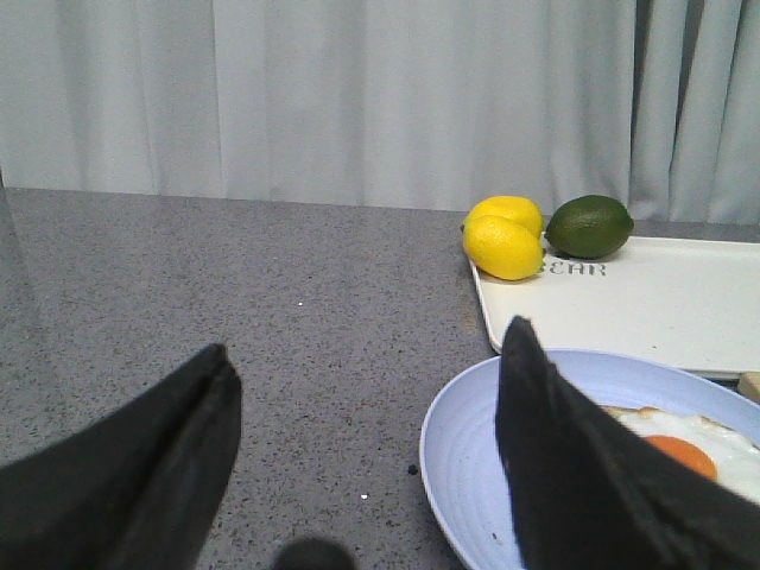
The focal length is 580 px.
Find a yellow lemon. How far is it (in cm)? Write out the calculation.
Pixel: (500, 246)
Edges: (463, 230), (541, 266)
Apparent size = √((541 - 463)² + (266 - 230)²) = 86 px
Real size ≈ 8.1 cm
Distance = focal length × real size / apparent size = 580 × 8.1 / 86 = 54.6 cm
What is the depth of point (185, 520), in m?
0.09
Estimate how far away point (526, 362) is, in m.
0.10
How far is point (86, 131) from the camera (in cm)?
73.4
